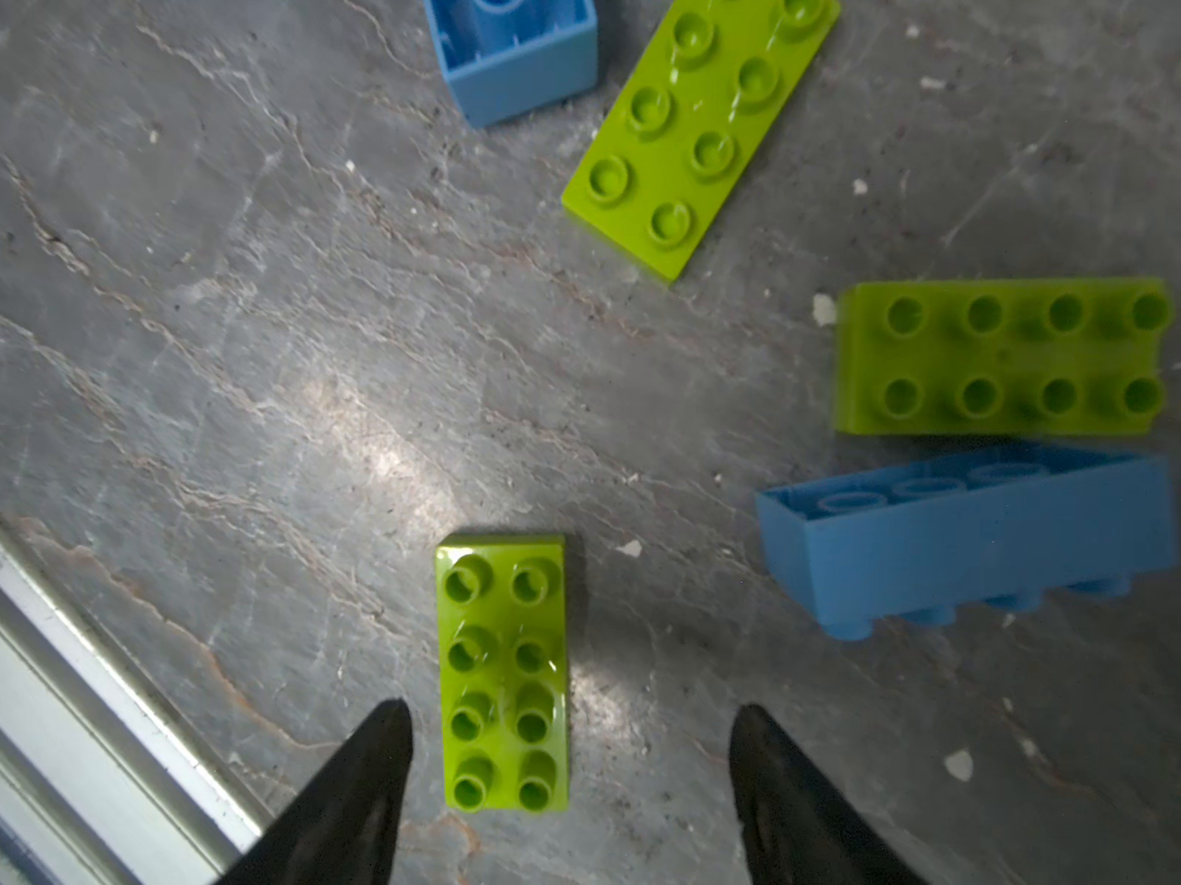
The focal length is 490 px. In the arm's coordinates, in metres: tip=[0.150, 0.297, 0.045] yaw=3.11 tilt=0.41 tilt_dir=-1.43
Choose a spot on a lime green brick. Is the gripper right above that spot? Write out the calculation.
Lime green brick: pixel (501, 622)
Going straight down, the gripper lands at: (574, 658)
Gap right in the picture ≈ -0.018 m
Gap up in the picture ≈ 0.008 m
Picture right, in the arm's axes = (cos(yaw), sin(yaw)) = (cos(3.11), sin(3.11)) = (-1.000, 0.032)
Picture up, in the arm's axes = (-sin(yaw), cos(yaw)) = (-0.032, -1.000)
Move = gap right · picture right + gap up · picture up = -0.018 · (-1.000, 0.032) + 0.008 · (-0.032, -1.000) = (0.018, -0.009) m
New position = tip + move = (0.150, 0.297) + (0.018, -0.009) = (0.168, 0.288) m
Distance to move = √(0.018² + (-0.009)²) = 0.02012 m
Lined up (within 0.02 m)? 0.02012 ≥ 0.02, so no
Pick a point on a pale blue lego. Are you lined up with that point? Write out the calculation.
Pale blue lego: pixel (998, 523)
Going straight down, the gripper lands at: (574, 658)
Gap right in the picture ≈ 0.080 m
Gap up in the picture ≈ 0.037 m
Picture right, in the arm's axes = (cos(yaw), sin(yaw)) = (cos(3.11), sin(3.11)) = (-1.000, 0.032)
Picture up, in the arm's axes = (-sin(yaw), cos(yaw)) = (-0.032, -1.000)
Move = gap right · picture right + gap up · picture up = 0.080 · (-1.000, 0.032) + 0.037 · (-0.032, -1.000) = (-0.081, -0.034) m
New position = tip + move = (0.150, 0.297) + (-0.081, -0.034) = (0.069, 0.263) m
Distance to move = √((-0.081)² + (-0.034)²) = 0.088 m
Lined up (within 0.02 m)? 0.088 ≥ 0.02, so no
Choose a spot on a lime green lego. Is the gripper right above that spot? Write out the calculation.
Lime green lego: pixel (728, 53)
Going straight down, the gripper lands at: (574, 658)
Gap right in the picture ≈ 0.033 m
Gap up in the picture ≈ 0.128 m
Picture right, in the arm's axes = (cos(yaw), sin(yaw)) = (cos(3.11), sin(3.11)) = (-1.000, 0.032)
Picture up, in the arm's axes = (-sin(yaw), cos(yaw)) = (-0.032, -1.000)
Move = gap right · picture right + gap up · picture up = 0.033 · (-1.000, 0.032) + 0.128 · (-0.032, -1.000) = (-0.037, -0.127) m
New position = tip + move = (0.150, 0.297) + (-0.037, -0.127) = (0.113, 0.170) m
Distance to move = √((-0.037)² + (-0.127)²) = 0.132 m
Lined up (within 0.02 m)? 0.132 ≥ 0.02, so no
